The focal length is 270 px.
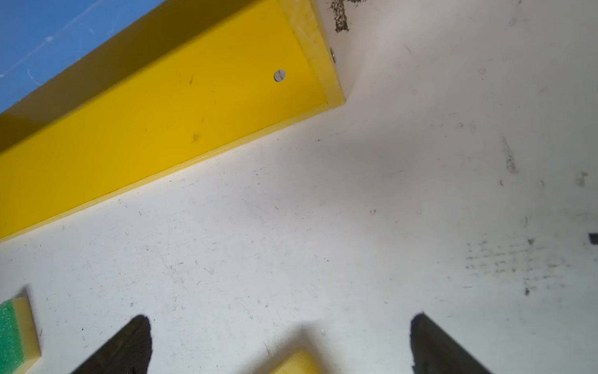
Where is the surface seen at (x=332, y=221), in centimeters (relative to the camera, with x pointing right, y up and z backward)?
(2.3, -2.3, -19.6)

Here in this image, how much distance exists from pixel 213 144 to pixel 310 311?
0.472 feet

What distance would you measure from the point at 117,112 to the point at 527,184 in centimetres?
34.4

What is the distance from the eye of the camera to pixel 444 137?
0.180 m

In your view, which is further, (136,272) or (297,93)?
(136,272)

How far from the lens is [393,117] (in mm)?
191

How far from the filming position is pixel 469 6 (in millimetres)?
184

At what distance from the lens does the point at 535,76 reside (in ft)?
0.551

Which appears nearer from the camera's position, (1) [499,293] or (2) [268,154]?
(1) [499,293]

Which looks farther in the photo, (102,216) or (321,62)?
(102,216)

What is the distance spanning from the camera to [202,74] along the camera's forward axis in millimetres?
234

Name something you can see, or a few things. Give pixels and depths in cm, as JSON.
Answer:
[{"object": "shelf", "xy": [148, 118], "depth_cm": 25.0}]

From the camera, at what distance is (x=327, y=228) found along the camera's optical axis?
0.197 m

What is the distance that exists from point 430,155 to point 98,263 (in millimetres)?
318

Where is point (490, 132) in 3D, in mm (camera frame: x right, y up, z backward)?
(117, 32, -172)

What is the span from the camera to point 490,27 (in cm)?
17.8

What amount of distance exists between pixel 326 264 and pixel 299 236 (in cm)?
2.7

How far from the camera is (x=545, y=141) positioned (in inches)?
6.43
